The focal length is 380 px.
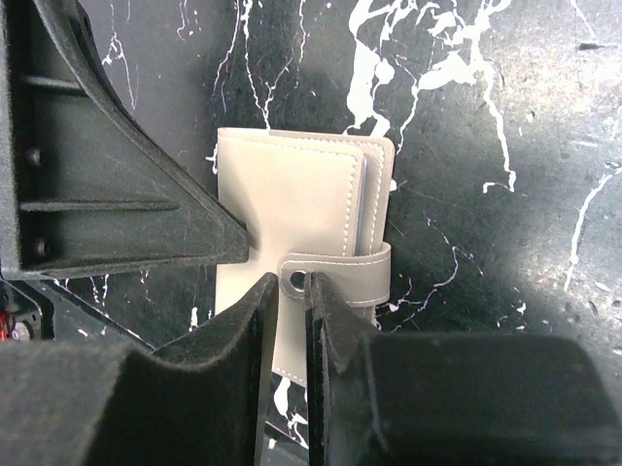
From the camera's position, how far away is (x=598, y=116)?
0.387 feet

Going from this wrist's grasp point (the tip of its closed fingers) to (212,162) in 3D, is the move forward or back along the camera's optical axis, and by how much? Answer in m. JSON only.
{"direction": "forward", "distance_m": 0.043}

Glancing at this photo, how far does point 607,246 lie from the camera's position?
0.404 feet

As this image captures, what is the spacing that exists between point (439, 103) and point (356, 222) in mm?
53

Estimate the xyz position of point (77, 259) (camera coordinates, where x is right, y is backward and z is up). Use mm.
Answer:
(-83, -135, -8)

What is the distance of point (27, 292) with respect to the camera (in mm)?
302

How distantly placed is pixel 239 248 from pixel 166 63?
0.359 ft

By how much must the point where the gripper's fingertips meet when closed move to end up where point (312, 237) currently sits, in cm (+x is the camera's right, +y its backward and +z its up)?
(0.8, -0.2, 1.6)

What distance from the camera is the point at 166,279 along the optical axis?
0.225 meters

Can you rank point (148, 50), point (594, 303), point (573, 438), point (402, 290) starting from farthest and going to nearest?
1. point (148, 50)
2. point (402, 290)
3. point (594, 303)
4. point (573, 438)

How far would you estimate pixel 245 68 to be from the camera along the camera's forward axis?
17.3 centimetres

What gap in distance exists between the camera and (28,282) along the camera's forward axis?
1.023 ft

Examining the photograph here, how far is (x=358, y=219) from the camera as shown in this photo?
0.141 meters

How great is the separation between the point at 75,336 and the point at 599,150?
341 mm

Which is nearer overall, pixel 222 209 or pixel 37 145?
pixel 37 145

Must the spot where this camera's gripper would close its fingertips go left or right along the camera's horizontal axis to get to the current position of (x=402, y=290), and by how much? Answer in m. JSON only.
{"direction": "right", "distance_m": 0.046}

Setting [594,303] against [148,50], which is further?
[148,50]

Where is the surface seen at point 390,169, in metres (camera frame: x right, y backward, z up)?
(0.030, -0.147, 0.026)

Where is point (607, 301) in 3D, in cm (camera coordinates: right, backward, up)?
(9.9, -12.6, -2.2)

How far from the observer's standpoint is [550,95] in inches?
4.83

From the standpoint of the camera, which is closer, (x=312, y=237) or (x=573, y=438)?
(x=573, y=438)

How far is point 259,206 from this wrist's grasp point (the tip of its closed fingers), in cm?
3.5

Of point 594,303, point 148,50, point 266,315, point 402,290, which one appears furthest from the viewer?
point 148,50

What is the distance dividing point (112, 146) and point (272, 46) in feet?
0.263

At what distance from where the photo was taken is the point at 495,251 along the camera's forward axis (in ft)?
0.458

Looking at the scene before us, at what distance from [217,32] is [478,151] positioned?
0.422 feet

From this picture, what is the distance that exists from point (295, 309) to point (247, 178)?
0.059 meters
